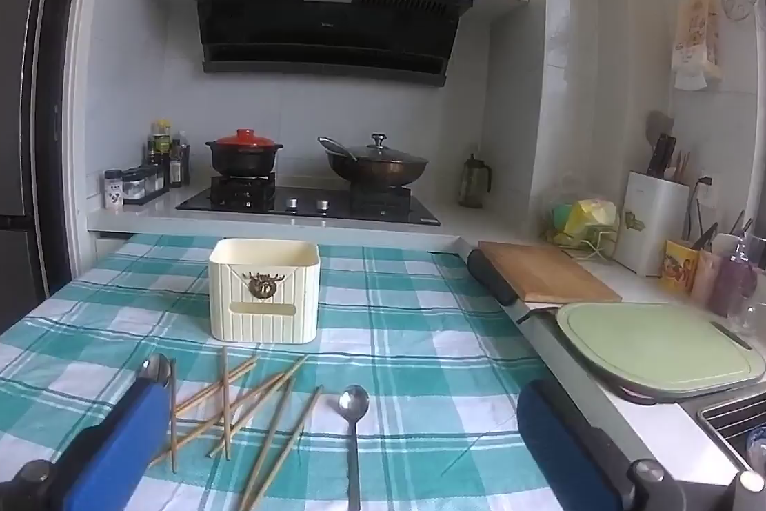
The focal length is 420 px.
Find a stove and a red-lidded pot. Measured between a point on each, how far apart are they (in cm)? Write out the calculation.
Stove: at (231, 193), depth ≈ 128.6 cm
Red-lidded pot: at (243, 152), depth ≈ 124.9 cm
Difference in the image plane ≈ 12.8 cm
Depth difference = 128.6 - 124.9 = 3.7 cm
Total distance = √(difference in the image plane² + depth difference²) = √(12.8² + 3.7²) = 13.3 cm
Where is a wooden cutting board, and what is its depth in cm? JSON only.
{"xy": [541, 274], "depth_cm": 77.3}
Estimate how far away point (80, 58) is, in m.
0.877
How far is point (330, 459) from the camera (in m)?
0.407
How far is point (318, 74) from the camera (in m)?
1.500
